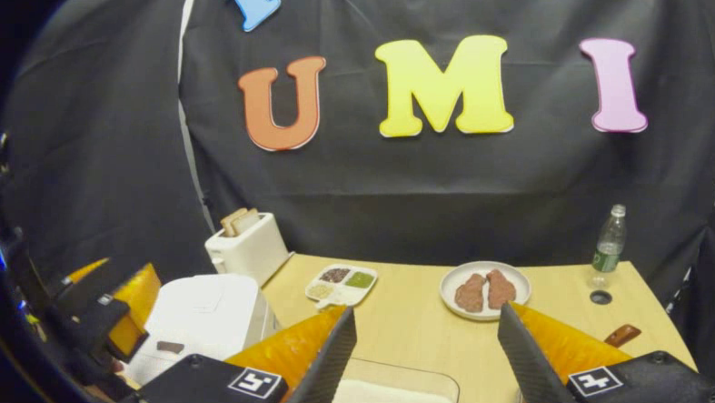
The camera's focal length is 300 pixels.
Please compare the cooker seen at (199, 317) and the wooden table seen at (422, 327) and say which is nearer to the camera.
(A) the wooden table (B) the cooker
B
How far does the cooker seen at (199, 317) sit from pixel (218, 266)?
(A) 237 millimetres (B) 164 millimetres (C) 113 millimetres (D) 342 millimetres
D
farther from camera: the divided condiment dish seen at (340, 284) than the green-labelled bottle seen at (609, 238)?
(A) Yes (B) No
A
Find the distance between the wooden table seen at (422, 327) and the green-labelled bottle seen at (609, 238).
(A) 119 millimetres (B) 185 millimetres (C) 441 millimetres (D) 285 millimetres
C
